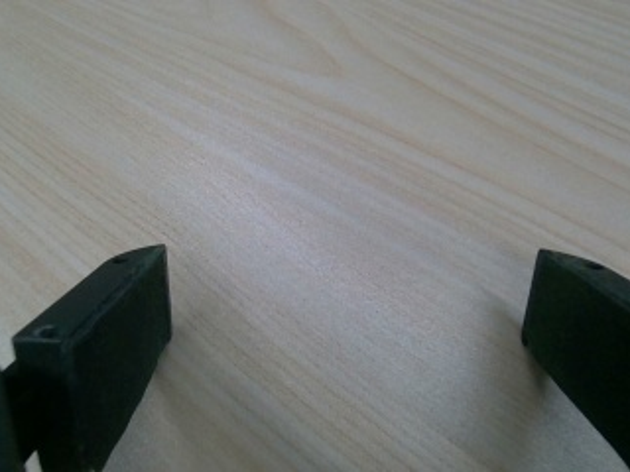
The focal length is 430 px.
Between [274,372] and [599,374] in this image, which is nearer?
[599,374]

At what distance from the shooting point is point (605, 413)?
2.66 inches

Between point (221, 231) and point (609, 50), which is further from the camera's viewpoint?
point (609, 50)

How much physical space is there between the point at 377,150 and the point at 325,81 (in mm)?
33

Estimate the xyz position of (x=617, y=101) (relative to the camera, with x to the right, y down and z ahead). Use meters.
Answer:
(0.099, -0.044, 0.141)

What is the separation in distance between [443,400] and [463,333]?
1.7 cm

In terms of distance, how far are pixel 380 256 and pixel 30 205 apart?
97 mm

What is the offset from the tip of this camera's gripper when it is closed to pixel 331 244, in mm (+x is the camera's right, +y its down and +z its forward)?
(-2, -4, 1)

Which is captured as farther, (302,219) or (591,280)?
(302,219)

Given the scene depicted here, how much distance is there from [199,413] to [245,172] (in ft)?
0.216

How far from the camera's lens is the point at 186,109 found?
13.5 centimetres

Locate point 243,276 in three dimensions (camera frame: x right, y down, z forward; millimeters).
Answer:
(-18, 10, 108)

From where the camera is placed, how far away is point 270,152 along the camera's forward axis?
128mm

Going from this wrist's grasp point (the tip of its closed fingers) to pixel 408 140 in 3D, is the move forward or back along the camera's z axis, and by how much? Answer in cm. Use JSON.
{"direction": "forward", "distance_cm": 1.9}

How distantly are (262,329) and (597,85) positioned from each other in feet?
0.447

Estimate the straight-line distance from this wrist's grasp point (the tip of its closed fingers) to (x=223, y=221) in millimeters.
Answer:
33

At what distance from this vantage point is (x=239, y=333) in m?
0.101

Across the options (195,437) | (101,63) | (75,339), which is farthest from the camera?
(101,63)

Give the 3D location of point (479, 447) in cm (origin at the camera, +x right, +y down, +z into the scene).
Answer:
(3.5, 4.5, 9.1)

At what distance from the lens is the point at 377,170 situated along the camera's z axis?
126mm

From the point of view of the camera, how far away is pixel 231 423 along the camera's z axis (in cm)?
9.2

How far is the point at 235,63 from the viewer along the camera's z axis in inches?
5.75

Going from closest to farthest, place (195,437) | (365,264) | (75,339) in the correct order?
(75,339)
(195,437)
(365,264)

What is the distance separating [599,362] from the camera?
68mm

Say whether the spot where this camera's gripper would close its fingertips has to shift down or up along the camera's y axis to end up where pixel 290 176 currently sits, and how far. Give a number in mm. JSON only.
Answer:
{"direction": "up", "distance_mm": 24}

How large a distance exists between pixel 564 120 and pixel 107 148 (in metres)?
0.142

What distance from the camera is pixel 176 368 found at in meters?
0.097
